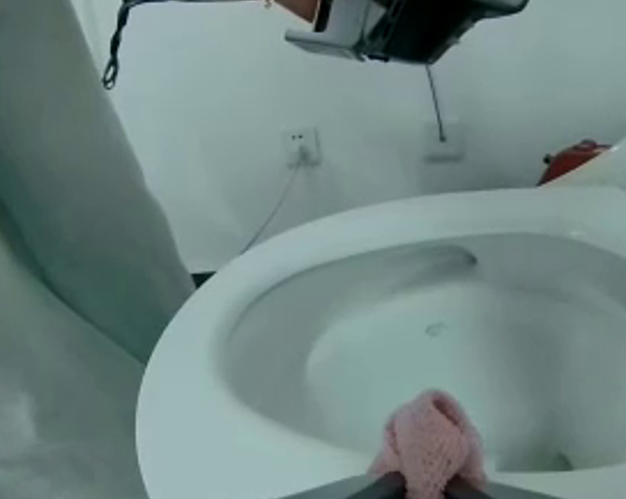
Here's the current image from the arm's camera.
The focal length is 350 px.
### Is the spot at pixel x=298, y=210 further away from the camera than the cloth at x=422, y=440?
Yes

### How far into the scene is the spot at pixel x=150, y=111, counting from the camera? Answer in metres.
0.947 metres

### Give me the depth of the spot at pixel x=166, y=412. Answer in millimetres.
160 millimetres

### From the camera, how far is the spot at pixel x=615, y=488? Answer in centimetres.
7.1 centimetres

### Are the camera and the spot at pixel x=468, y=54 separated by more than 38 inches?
No

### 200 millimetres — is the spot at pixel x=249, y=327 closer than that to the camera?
No

